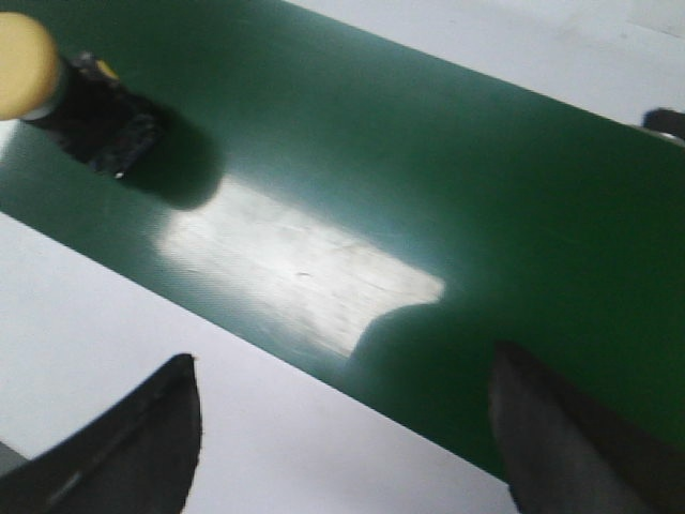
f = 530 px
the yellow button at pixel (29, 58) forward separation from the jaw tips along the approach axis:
5.8 centimetres.
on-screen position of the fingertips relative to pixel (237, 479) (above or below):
Above.
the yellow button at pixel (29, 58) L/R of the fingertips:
Left.
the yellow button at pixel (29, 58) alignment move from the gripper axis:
8.9 centimetres to the left, 6.7 centimetres up.
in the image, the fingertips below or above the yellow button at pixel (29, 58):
Below.
